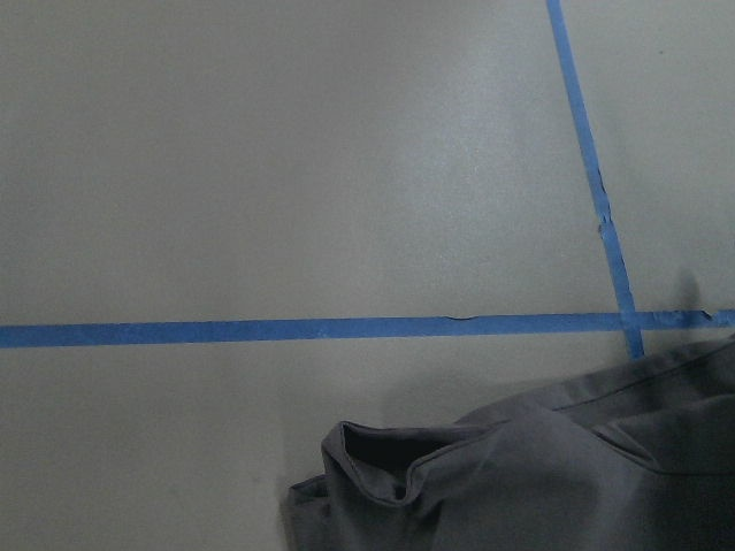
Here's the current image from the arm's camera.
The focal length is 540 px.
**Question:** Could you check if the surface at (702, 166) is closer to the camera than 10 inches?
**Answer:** no

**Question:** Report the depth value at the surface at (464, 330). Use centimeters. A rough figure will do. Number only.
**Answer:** 27

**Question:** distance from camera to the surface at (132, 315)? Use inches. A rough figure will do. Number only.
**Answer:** 10

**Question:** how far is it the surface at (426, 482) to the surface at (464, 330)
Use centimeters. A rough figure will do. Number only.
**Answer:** 8

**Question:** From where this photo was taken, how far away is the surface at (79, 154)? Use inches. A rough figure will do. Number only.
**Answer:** 11

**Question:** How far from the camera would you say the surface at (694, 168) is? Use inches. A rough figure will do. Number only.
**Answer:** 13

